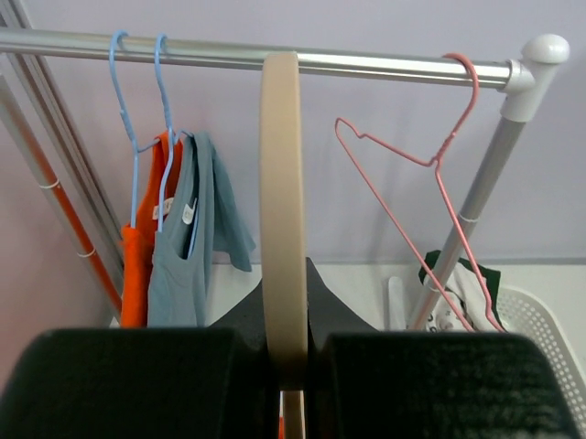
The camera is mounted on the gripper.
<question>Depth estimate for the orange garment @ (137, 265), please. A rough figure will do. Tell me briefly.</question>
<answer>30cm, roughly.</answer>
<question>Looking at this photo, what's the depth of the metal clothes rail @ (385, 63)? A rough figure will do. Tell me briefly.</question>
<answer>28cm, roughly.</answer>
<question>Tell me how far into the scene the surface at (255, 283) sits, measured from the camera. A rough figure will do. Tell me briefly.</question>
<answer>80cm or so.</answer>
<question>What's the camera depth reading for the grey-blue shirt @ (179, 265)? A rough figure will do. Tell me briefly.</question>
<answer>Roughly 34cm.</answer>
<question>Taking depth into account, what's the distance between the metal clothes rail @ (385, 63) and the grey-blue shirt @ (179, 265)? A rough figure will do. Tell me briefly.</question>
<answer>About 25cm.</answer>
